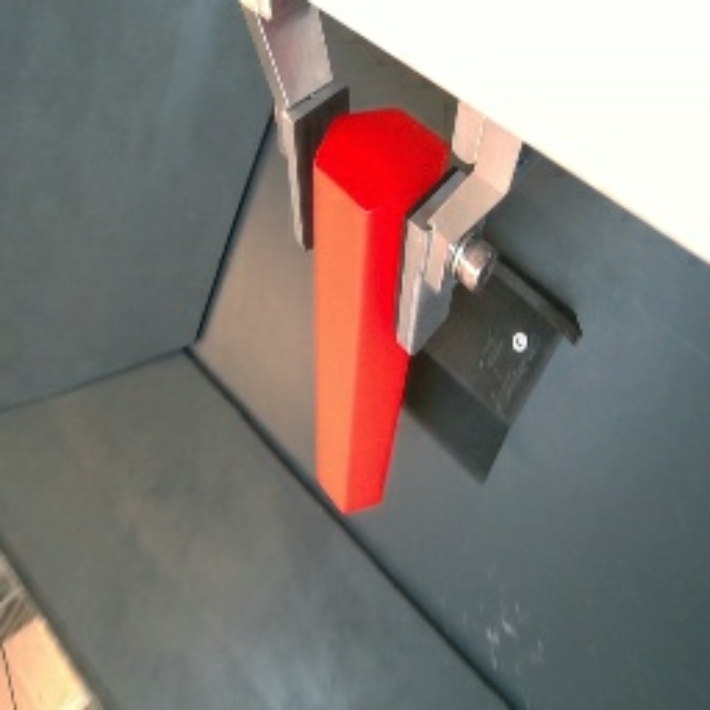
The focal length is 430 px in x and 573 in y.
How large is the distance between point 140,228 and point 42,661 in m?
2.42

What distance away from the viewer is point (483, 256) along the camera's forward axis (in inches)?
4.16

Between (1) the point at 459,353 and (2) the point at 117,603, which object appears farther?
(2) the point at 117,603

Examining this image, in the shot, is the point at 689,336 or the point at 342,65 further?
the point at 342,65

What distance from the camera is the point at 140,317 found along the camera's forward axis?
417 millimetres

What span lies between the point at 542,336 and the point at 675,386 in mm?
85

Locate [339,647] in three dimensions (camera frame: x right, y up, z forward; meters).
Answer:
(-0.006, -0.184, 0.360)

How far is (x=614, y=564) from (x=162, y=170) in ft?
1.39

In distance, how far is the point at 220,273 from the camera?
42.4cm

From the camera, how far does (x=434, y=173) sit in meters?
0.12

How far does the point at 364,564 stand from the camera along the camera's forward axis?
384 millimetres

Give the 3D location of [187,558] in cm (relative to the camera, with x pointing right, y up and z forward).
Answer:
(-14.1, -13.5, 38.0)

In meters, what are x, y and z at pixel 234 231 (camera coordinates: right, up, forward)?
(-0.107, 0.088, 0.409)

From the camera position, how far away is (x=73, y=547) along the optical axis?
14.97 inches

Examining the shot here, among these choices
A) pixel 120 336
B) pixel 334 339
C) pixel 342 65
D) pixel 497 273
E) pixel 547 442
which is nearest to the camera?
pixel 334 339

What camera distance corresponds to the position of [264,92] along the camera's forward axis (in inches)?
14.20

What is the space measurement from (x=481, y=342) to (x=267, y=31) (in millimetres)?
247

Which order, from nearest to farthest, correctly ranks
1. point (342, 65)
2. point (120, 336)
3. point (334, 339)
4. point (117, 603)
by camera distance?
point (334, 339) → point (342, 65) → point (117, 603) → point (120, 336)

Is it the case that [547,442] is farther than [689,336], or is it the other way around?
[547,442]

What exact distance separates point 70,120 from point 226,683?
0.36 metres

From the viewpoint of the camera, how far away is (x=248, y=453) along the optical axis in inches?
16.35

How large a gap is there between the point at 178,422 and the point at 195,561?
0.10m

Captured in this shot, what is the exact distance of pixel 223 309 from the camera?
0.43 metres
